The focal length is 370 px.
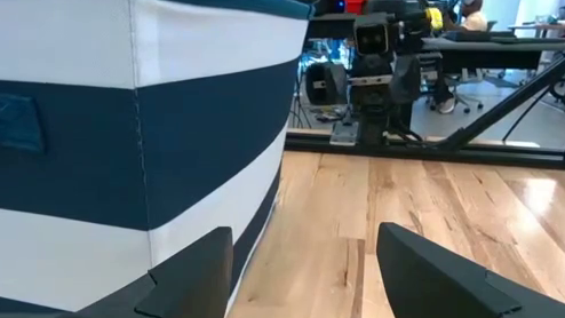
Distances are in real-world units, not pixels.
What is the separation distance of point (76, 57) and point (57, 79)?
0.045 feet

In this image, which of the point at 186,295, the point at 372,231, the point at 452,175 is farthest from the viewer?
the point at 452,175

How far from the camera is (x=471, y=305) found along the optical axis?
0.064m

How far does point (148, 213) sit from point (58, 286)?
8.4 centimetres

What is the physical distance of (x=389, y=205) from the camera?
497mm

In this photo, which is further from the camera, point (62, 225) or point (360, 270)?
point (360, 270)

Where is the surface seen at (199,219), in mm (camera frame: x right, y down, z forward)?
(-49, 35, 214)

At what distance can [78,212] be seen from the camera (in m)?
0.177

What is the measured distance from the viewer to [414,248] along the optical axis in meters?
0.084

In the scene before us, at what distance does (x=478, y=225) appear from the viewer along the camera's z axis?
444 millimetres

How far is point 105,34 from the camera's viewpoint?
139mm

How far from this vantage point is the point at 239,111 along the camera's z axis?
0.783ft

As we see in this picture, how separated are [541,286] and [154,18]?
39.5 cm

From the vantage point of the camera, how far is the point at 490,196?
517 millimetres

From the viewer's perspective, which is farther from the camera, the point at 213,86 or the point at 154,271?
the point at 213,86

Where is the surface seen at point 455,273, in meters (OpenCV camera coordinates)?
(0.034, 0.022, 0.071)

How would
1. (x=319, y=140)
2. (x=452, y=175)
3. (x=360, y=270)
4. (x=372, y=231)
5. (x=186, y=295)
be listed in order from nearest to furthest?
(x=186, y=295)
(x=360, y=270)
(x=372, y=231)
(x=452, y=175)
(x=319, y=140)

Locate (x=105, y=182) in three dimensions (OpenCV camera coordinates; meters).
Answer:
(-0.081, 0.011, 0.167)

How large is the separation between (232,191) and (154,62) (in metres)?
0.126

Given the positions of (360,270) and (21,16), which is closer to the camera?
(21,16)

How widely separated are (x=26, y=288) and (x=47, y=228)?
0.174 ft

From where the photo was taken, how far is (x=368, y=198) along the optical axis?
515 millimetres

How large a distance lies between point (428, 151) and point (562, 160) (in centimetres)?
22.7
